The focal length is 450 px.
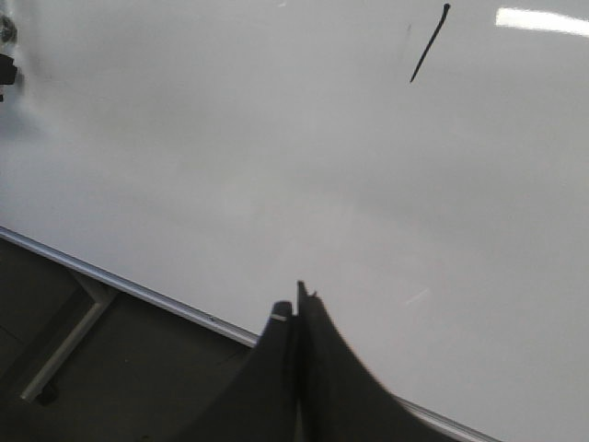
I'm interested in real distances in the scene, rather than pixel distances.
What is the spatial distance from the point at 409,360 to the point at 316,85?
0.868 ft

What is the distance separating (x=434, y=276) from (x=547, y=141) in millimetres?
137

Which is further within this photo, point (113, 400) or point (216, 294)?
point (113, 400)

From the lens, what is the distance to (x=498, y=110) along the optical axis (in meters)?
0.332

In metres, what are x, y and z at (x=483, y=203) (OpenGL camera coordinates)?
(0.149, 0.006, -0.355)

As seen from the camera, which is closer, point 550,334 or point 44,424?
point 550,334

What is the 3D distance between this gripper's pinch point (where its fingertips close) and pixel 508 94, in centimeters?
28.2

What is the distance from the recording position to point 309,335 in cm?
9.2

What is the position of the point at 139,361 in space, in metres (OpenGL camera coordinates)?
(-0.412, -0.408, -1.235)

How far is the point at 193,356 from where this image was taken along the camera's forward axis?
122.5 cm

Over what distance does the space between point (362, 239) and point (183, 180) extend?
0.198m

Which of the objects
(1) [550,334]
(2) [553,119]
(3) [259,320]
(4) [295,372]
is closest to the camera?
(4) [295,372]

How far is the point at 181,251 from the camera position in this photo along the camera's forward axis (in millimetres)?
508

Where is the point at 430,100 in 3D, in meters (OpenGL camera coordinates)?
(0.106, 0.084, -0.350)

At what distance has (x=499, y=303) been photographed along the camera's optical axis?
0.373m

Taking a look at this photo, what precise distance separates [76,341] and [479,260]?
119.6 centimetres

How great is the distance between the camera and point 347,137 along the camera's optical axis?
1.267 feet

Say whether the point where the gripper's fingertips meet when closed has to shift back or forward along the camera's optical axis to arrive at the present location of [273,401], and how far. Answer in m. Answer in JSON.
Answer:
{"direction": "back", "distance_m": 0.046}

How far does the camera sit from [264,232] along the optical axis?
17.81 inches

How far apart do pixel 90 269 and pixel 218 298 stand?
0.192m

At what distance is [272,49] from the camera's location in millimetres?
391

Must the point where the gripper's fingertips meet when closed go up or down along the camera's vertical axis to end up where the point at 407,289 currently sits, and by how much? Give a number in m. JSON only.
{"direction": "down", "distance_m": 0.039}

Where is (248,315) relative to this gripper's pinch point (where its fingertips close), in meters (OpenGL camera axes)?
(-0.050, -0.082, -0.378)

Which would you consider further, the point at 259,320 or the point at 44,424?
the point at 44,424

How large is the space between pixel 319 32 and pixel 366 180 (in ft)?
0.419

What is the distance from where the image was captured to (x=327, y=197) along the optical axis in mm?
411

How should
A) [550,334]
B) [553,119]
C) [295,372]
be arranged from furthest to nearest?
1. [550,334]
2. [553,119]
3. [295,372]
